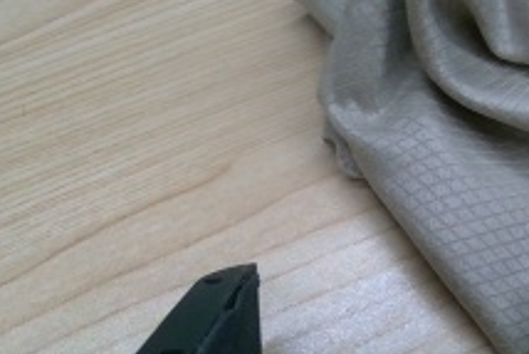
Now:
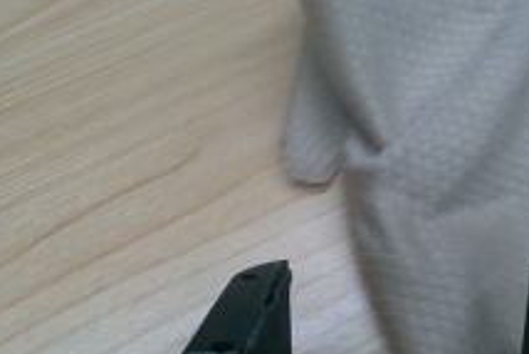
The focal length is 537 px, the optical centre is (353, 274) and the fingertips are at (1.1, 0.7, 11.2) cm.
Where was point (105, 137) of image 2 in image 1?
[132, 145]
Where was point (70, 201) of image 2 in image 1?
[91, 212]
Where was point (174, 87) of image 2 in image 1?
[208, 96]
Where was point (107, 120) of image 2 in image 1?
[136, 127]
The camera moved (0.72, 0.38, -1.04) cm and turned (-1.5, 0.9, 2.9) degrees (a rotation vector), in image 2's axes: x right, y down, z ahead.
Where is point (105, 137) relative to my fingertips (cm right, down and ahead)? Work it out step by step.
In image 1: (132, 145)
Lens distortion: small
With the camera's turn undone = (132, 145) rotated by (1.5, -0.9, -2.9) degrees = (114, 141)
Disparity in x = 114 - 105 = 9 px, too small to triangulate
Depth ≈ 14.5 cm
Right of the camera = (x - centre x) · depth / focal length = (105 - 353) · 14.5 / 537 = -6.7 cm
Down from the camera = (y - centre y) · depth / focal length = (137 - 274) · 14.5 / 537 = -3.7 cm
Offset = (right, down, depth) - fingertips = (-6.7, -3.7, 14.5) - (1.1, 0.7, 11.2) = (-7.8, -4.4, 3.3) cm
If I closed now, would that point be between the fingertips? no
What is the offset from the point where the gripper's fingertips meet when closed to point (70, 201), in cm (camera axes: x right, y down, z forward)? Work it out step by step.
In image 1: (91, 212)
Lens distortion: small
With the camera's turn undone = (91, 212) rotated by (1.5, -0.9, -2.9) degrees = (76, 211)
Disparity in y = 211 - 201 = 10 px
Pixels from centre = 211 - 274 = -63 px
Depth = (focal length · move down - pixels from centre · move ahead) / disparity = (537 · 0.38 - (-63) · (-1.04)) / 10 = (204.06 - 65.52) / 10 = 138.54 / 10 = 13.9 cm
Right of the camera = (x - centre x) · depth / focal length = (70 - 353) · 13.9 / 537 = -7.3 cm
Down from the camera = (y - centre y) · depth / focal length = (201 - 274) · 13.9 / 537 = -1.9 cm
Offset = (right, down, depth) - fingertips = (-7.3, -1.9, 13.9) - (1.1, 0.7, 11.2) = (-8.4, -2.6, 2.7) cm
If I closed now, would that point be between the fingertips? no
